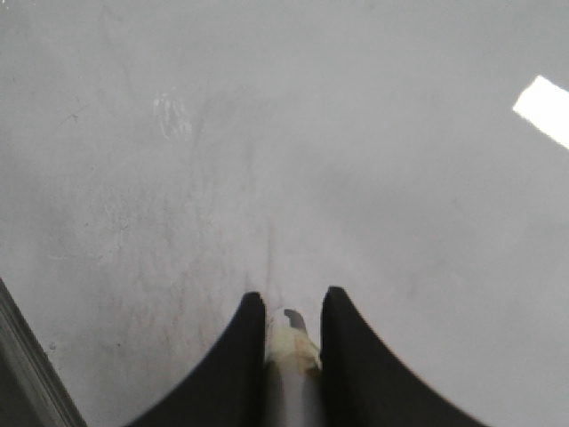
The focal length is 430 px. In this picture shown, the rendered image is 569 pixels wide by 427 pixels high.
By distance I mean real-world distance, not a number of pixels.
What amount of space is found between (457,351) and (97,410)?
17.6 cm

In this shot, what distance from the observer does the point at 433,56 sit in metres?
0.20

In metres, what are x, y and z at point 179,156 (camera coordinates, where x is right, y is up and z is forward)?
(-0.059, 0.026, 0.235)

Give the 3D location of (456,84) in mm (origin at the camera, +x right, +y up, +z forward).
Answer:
(76, 54, 198)

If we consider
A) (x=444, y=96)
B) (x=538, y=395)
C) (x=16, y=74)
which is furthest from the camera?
(x=16, y=74)

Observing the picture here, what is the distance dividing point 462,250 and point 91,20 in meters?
0.25

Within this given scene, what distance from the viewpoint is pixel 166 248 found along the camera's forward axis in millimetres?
227

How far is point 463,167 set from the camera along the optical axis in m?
0.19

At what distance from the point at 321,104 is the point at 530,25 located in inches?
3.83

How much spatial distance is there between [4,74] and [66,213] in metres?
0.11

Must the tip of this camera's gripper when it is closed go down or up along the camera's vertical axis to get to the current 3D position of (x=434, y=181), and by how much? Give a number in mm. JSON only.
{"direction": "up", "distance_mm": 42}

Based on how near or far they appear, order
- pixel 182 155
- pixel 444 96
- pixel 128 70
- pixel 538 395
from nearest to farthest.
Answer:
pixel 538 395 < pixel 444 96 < pixel 182 155 < pixel 128 70

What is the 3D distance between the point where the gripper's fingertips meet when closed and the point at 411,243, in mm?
93

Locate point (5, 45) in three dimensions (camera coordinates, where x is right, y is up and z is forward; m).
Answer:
(-0.186, 0.104, 0.289)

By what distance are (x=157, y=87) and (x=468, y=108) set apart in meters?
0.16

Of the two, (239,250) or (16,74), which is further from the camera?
(16,74)

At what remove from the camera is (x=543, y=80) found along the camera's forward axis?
18.8 cm

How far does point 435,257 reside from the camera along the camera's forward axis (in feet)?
0.62

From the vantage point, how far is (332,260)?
7.92 inches

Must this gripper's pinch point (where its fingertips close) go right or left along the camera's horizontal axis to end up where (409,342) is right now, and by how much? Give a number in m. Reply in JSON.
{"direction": "right", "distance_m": 0.051}

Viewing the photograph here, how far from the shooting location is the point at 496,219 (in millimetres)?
184

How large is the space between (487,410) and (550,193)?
91 mm

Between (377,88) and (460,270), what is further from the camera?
(377,88)

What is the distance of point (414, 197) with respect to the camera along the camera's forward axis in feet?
0.64

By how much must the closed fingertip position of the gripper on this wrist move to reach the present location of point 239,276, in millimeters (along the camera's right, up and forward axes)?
(-24, -3, 96)

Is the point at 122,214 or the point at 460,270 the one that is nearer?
the point at 460,270

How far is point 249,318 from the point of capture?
9.6 centimetres
